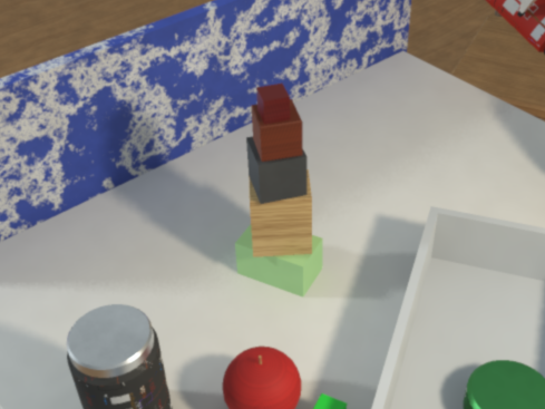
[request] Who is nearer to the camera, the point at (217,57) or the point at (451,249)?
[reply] The point at (451,249).
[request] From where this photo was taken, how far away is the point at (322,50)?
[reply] 118.4cm or so.
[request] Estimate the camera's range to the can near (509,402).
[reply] 71.4cm.
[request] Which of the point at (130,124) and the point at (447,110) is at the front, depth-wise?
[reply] The point at (130,124) is closer.
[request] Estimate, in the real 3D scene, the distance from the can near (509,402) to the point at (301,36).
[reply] Approximately 64.0cm.
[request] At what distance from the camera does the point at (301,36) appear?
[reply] The camera is 113.8cm from the point at (301,36).
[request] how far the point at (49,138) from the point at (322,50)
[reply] It's about 45.7cm.
